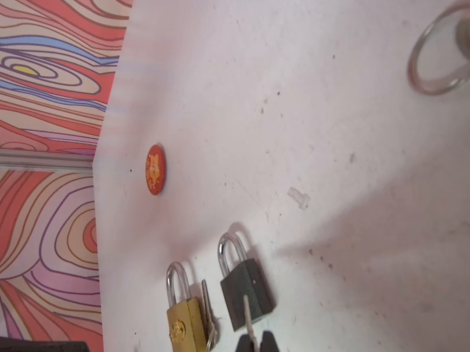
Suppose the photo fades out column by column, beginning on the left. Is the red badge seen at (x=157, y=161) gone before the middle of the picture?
yes

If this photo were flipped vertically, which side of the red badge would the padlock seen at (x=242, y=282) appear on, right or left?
right

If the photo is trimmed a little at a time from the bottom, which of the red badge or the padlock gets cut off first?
the padlock

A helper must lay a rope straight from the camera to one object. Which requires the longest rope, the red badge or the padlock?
the red badge

